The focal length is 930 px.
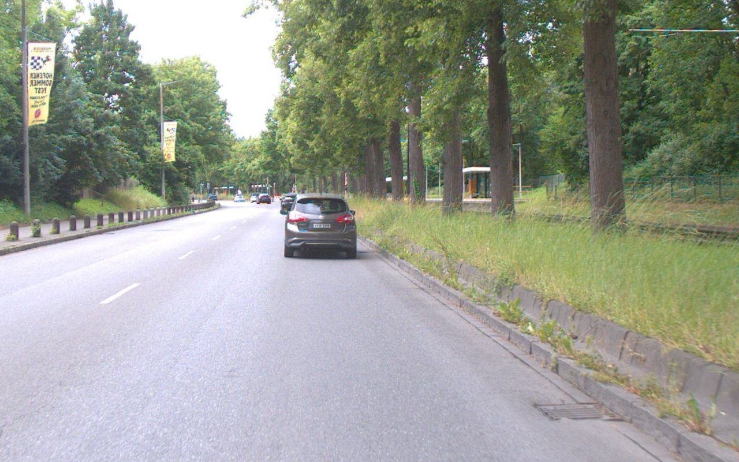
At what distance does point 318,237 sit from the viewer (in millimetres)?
21574

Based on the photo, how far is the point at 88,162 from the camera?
49.7 meters

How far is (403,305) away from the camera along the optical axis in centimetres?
1304

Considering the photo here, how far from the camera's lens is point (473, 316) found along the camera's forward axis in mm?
12013

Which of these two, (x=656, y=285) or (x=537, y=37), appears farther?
(x=537, y=37)

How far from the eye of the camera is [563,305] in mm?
10164

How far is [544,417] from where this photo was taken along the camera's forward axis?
667cm

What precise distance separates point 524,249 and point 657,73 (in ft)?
122

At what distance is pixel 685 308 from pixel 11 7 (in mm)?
40857

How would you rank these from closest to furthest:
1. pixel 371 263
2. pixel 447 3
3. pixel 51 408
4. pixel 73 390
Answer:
pixel 51 408, pixel 73 390, pixel 447 3, pixel 371 263

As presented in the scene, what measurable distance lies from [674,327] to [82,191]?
56.3 metres

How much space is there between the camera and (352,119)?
44.2 metres

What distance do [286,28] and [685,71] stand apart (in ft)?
75.7

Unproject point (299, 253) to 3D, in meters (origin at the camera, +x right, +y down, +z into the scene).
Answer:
(-1.78, 0.55, 23.86)

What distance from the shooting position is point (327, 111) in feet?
168

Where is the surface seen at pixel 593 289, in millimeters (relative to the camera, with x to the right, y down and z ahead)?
(2246, 559, 9548)

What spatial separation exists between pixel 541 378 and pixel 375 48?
2019 cm

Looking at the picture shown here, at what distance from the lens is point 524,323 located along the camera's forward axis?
10370 millimetres

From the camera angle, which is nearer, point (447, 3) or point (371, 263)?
point (447, 3)

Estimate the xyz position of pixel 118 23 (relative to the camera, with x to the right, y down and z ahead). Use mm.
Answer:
(-17703, -13988, 64561)

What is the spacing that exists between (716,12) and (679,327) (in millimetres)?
34750

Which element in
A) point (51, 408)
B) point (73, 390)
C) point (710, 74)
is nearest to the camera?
point (51, 408)

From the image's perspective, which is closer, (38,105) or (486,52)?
(486,52)
